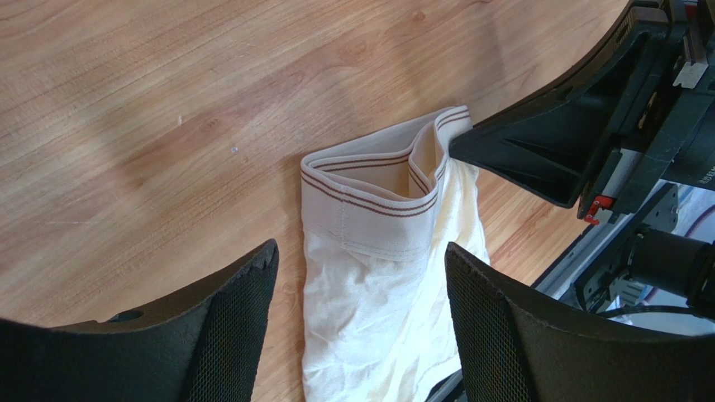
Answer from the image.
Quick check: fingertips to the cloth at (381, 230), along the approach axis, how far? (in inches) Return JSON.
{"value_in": 1.3}
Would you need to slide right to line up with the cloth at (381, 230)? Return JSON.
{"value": true}
